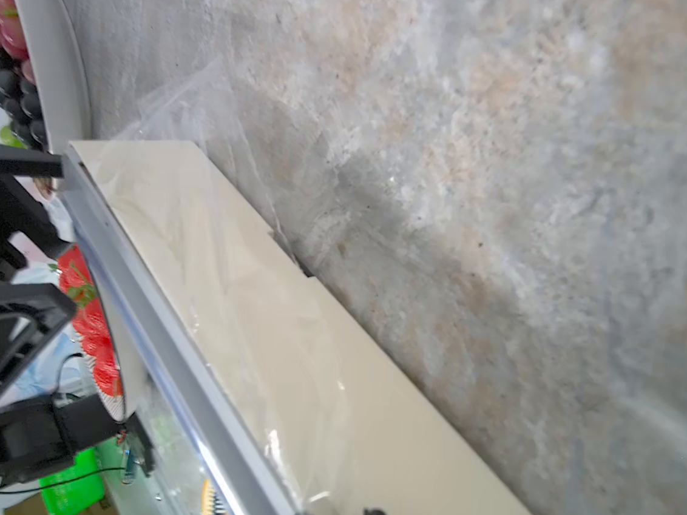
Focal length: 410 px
[INFO] Euclidean distance the spot at pixel (418, 70) to the table @ (675, 252): 0.075 m.
[INFO] nearer item, the spot at pixel (47, 107) vs the table @ (675, 252): The table @ (675, 252).
[INFO] depth to the spot at pixel (418, 70): 0.117 m.
[INFO] the spot at pixel (610, 365) observed depth: 0.092 m.
[INFO] true distance the spot at pixel (286, 147) to the spot at pixel (104, 249): 0.078 m.
[INFO] camera depth of the spot at pixel (333, 270): 0.161 m.
